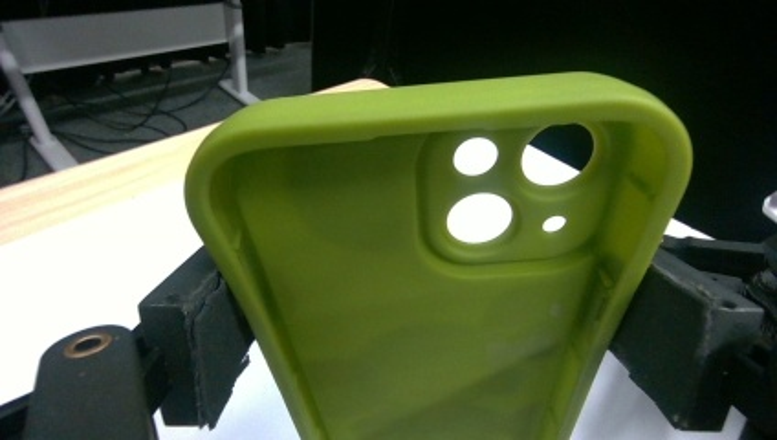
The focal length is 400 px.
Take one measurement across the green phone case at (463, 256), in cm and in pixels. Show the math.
Physical size ≈ 7.5 cm
Edges: (213, 256), (651, 256)
Size in pixels = 651 − 213 = 438 px
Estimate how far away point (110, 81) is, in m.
1.68
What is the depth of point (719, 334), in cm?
6.1
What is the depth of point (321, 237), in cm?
7.5
